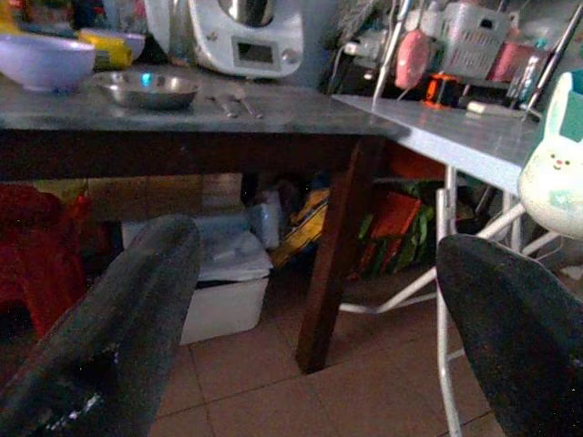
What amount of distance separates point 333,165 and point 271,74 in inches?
14.21

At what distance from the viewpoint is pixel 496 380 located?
0.245ft

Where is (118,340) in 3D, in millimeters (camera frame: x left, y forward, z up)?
(28, 58, -20)

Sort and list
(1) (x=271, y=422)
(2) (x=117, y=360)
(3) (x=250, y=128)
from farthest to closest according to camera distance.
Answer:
(1) (x=271, y=422), (3) (x=250, y=128), (2) (x=117, y=360)

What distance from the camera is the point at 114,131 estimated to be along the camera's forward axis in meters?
0.492

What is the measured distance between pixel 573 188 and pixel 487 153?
1.290 ft

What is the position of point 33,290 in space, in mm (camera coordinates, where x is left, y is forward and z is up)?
(487, 681, -138)

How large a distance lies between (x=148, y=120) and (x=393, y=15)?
787 mm

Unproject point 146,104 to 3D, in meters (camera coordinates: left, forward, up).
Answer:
(0.209, 0.518, 0.161)

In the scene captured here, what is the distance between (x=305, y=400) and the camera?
36.98 inches

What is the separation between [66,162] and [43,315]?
38.8 cm

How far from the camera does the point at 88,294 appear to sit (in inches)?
2.61

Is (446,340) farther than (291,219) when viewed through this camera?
No

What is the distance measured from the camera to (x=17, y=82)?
526 mm

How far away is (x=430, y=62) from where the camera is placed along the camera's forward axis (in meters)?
1.094

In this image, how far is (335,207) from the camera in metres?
0.782

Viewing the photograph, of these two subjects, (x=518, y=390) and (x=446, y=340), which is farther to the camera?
(x=446, y=340)

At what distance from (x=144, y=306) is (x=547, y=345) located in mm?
70

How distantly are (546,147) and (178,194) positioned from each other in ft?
3.169

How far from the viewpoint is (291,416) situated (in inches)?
35.31

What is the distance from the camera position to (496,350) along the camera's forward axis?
0.245 feet

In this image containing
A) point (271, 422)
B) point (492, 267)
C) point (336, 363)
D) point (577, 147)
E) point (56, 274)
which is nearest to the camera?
point (492, 267)
